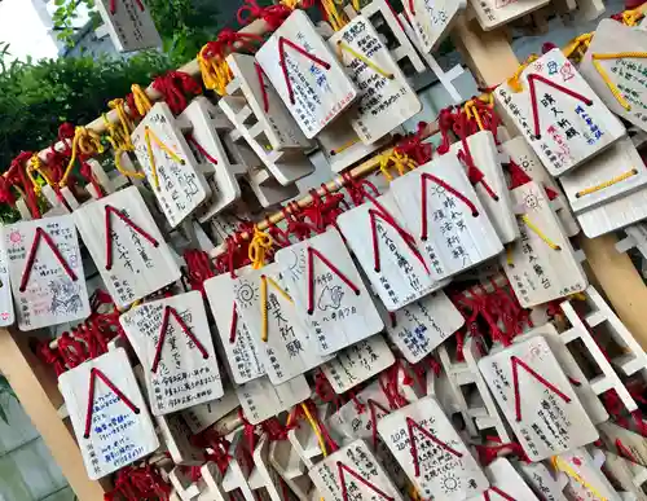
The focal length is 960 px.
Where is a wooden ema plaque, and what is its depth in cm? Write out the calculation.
Position in the image: (559, 113)
Endpoints: (522, 71), (595, 154)
Apparent span = sqrt((595 - 522)**2 + (154 - 71)**2) = 111 px
Real span ~ 9.0 cm
Depth = focal length * real span / apparent span = 960 * 9.0 / 111 = 77.8 cm
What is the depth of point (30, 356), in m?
0.944
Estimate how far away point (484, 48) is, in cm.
82.8
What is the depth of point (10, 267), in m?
0.904
